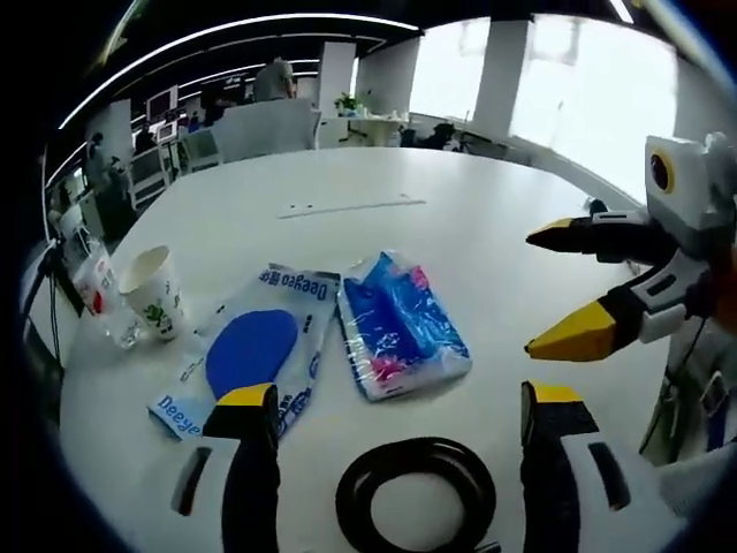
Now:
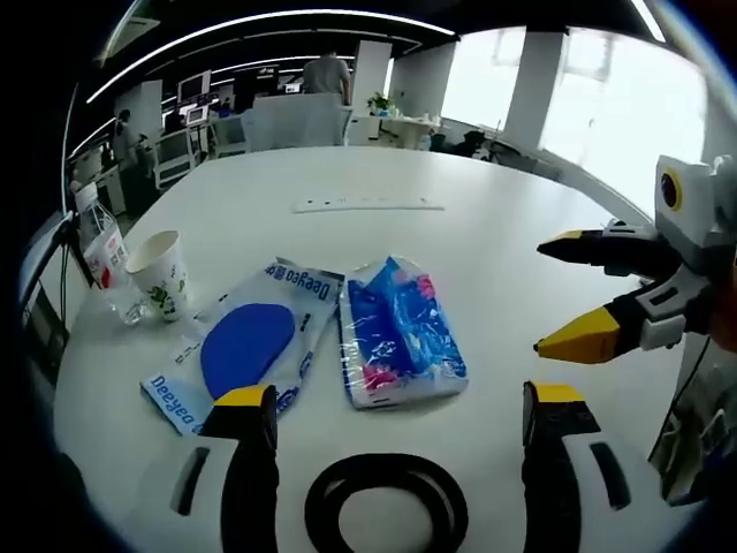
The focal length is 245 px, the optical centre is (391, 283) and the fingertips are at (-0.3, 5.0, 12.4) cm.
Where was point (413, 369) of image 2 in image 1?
[421, 355]
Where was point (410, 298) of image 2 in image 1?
[405, 291]
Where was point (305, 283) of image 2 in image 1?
[302, 286]
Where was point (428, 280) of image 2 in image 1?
[421, 271]
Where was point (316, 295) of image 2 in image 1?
[314, 296]
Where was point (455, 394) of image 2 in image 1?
[462, 375]
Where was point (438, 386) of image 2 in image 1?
[446, 368]
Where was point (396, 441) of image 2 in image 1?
[414, 427]
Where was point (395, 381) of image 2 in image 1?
[405, 370]
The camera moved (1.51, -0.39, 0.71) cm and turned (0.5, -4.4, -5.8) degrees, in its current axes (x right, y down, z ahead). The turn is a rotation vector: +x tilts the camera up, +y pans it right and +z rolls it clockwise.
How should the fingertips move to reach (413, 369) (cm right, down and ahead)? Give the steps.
Match in image 1: (421, 355)
Lens distortion: small
With the camera's turn undone = (421, 355) rotated by (-0.5, 4.4, 5.8) degrees = (433, 362)
Parallax in x = 433 - 413 = 20 px
Pixels from centre = 433 - 391 = 42 px
Depth = (focal length · move right - pixels from centre · move ahead) / parallax = (245 · 1.51 - 42 · 0.71) / 20 = (369.95 - 29.82) / 20 = 340.13 / 20 = 17.0 cm
Right of the camera ≈ 1.6 cm
Down from the camera ≈ 6.2 cm
From the fingertips = (right, down, depth) - fingertips = (1.6, 6.2, 17.0) - (-0.3, 5.0, 12.4) = (1.9, 1.2, 4.6) cm
Between the fingers? no
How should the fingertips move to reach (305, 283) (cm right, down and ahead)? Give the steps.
Match in image 1: (302, 286)
Lens distortion: small
With the camera's turn undone = (302, 286) rotated by (-0.5, 4.4, 5.8) degrees = (323, 280)
Parallax in x = 323 - 305 = 18 px
Pixels from centre = 323 - 391 = -68 px
Depth = (focal length · move right - pixels from centre · move ahead) / parallax = (245 · 1.51 - (-68) · 0.71) / 18 = (369.95 - (-48.28)) / 18 = 418.23 / 18 = 23.2 cm
Right of the camera ≈ -8.6 cm
Down from the camera ≈ 0.0 cm
From the fingertips = (right, down, depth) - fingertips = (-8.6, 0.0, 23.2) - (-0.3, 5.0, 12.4) = (-8.3, -5.0, 10.8) cm
Between the fingers? no
